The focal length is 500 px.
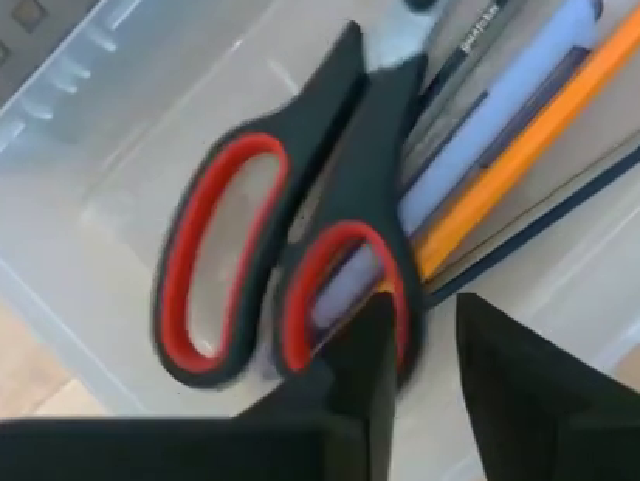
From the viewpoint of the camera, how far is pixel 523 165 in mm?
125

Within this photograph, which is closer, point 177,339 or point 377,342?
point 377,342

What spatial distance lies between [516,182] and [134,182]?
4.33 inches

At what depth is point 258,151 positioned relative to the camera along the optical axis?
0.136 m

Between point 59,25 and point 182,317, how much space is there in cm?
9.3

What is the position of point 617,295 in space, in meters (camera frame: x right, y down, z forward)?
(0.083, 0.016, 0.132)

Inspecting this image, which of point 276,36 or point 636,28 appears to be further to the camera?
point 276,36

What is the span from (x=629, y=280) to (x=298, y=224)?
0.093 m

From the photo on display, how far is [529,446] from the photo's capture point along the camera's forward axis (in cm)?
6.4

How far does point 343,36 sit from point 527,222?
71 millimetres

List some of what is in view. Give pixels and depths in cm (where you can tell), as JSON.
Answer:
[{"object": "clear plastic box", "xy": [22, 256]}, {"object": "dark pencil", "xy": [626, 148], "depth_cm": 12.6}, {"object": "silvery pen", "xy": [518, 86], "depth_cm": 12.3}, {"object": "orange pencil", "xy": [580, 93], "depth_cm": 12.2}]

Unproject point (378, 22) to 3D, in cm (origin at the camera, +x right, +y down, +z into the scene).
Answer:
(1.6, -6.0, 13.5)

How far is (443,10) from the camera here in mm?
130

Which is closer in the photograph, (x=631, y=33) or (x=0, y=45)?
(x=631, y=33)

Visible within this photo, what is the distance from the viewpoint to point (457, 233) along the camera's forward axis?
0.129 m

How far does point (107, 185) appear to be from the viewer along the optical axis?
15.3cm

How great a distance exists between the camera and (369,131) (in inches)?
4.81

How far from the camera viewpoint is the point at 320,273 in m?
0.124
